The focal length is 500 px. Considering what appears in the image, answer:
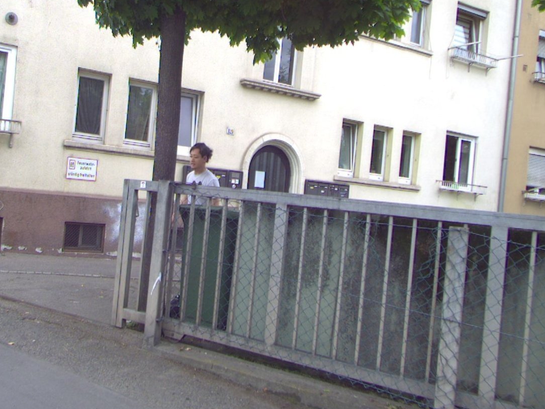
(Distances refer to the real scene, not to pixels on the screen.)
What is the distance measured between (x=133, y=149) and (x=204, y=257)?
15.5 ft

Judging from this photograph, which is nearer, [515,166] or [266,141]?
[266,141]

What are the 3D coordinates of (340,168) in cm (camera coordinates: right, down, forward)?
(140, -74, 1082)

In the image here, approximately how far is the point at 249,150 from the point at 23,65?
4142 mm

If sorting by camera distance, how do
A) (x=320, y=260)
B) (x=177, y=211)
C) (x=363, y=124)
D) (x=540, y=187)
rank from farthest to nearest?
(x=540, y=187) → (x=363, y=124) → (x=177, y=211) → (x=320, y=260)

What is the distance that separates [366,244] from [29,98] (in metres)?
5.95

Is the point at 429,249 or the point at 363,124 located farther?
the point at 363,124

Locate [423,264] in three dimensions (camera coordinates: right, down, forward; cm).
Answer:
(93, 36, 330)

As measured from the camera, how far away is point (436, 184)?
40.0 ft

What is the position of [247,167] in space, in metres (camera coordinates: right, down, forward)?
(-0.48, -0.66, 9.21)

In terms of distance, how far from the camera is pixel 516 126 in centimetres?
1365

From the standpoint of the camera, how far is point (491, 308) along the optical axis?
10.0ft

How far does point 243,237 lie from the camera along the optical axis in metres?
3.66

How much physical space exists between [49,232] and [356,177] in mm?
6417

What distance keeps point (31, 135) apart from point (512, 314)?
664 cm

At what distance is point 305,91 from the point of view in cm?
979

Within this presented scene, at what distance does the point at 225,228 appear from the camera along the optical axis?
12.1ft

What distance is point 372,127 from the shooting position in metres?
11.0

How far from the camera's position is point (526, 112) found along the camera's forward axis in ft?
45.2

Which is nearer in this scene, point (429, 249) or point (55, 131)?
point (429, 249)

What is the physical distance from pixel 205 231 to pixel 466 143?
34.6 feet

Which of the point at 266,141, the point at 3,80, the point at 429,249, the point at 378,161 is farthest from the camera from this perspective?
the point at 378,161

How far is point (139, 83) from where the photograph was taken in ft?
27.0
